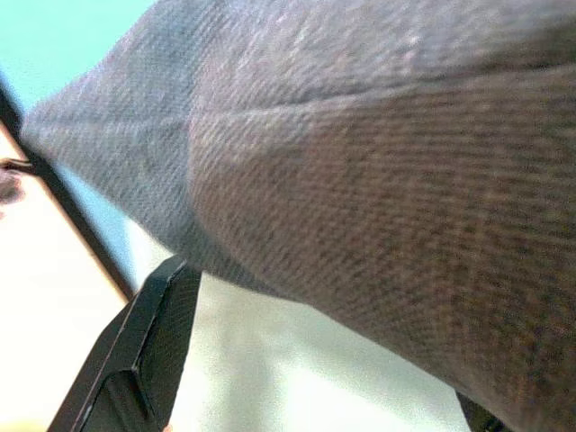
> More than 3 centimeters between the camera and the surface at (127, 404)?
yes
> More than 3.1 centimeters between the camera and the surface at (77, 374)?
yes
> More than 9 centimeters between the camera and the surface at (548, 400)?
no
